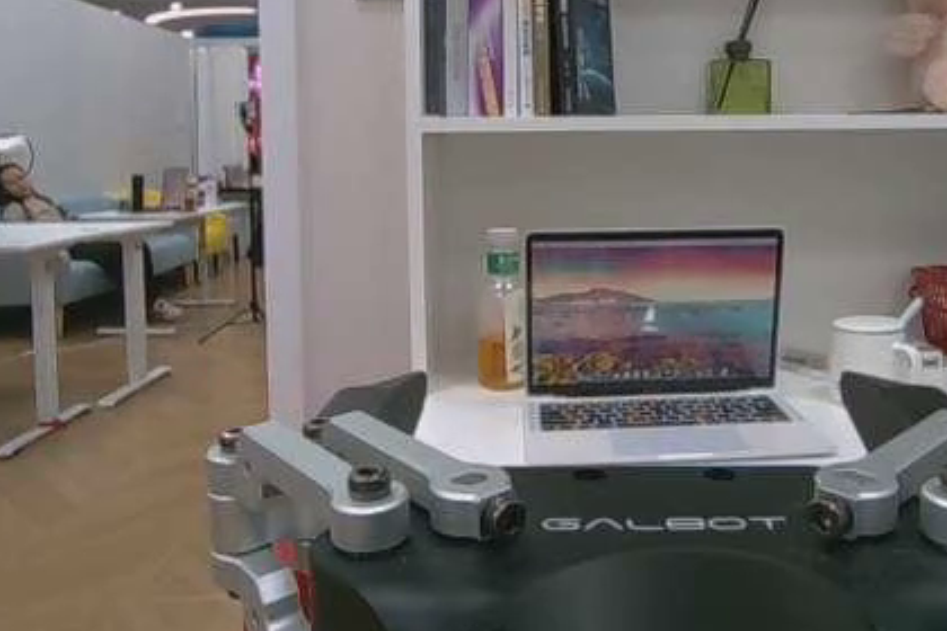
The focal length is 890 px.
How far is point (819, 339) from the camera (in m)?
1.332
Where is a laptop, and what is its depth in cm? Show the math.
Location: (648, 321)
Opposite edges: (529, 349), (777, 346)
Apparent size = sqrt((777 - 529)^2 + (349 - 346)^2) = 248 px
Actual size: about 28.5 cm
Depth = focal length * actual size / apparent size = 890 * 28.5 / 248 = 102.3 cm
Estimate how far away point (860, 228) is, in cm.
132.8
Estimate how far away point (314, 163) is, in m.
1.275
